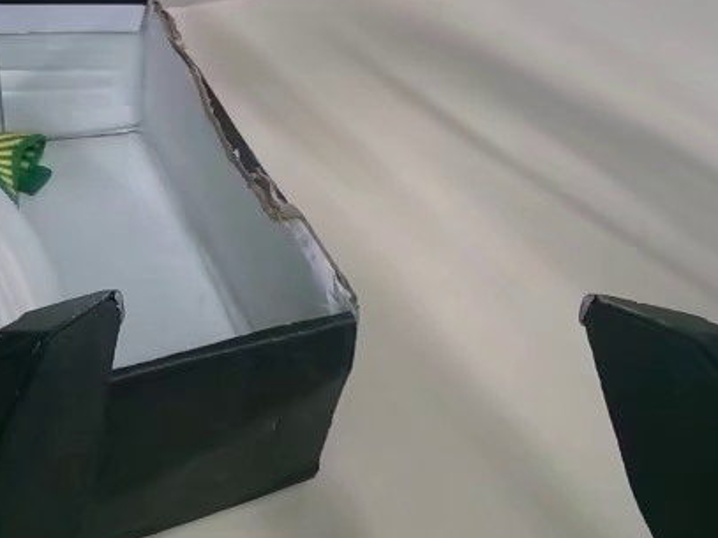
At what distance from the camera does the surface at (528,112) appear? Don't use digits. Forty-one centimetres
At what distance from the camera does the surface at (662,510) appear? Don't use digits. Eight centimetres
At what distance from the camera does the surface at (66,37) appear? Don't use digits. Twenty-five centimetres
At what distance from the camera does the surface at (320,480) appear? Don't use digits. Twenty-one centimetres
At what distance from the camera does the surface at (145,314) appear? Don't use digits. Twenty-three centimetres
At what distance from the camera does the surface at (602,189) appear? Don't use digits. Thirty-seven centimetres
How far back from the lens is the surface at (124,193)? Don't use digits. Twenty-seven centimetres
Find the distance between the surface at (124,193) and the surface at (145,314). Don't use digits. Six centimetres
